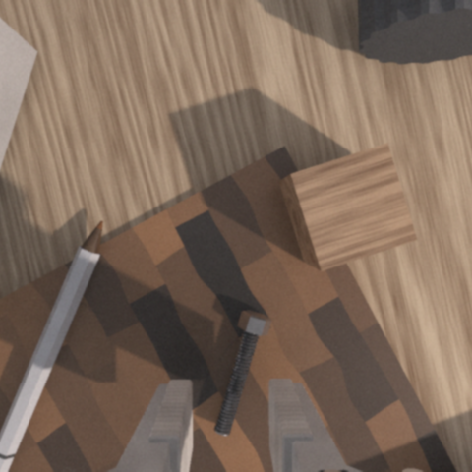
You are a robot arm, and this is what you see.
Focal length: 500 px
Q1. Is the separation between the block at pixel 348,208 and the tool tip below 3 cm?
[1] Yes
[2] No
A1. 2

Q2. Is the separation between the pencil at pixel 45,353 and the tool tip below 3 cm?
[1] Yes
[2] No
A2. 2

Q3. Is the separation between the bolt at pixel 241,368 and the tool tip below 3.6 cm?
[1] No
[2] Yes
A3. 2

Q4. Is the separation between pixel 277,7 and the tool tip below 31 cm?
[1] No
[2] Yes
A4. 2

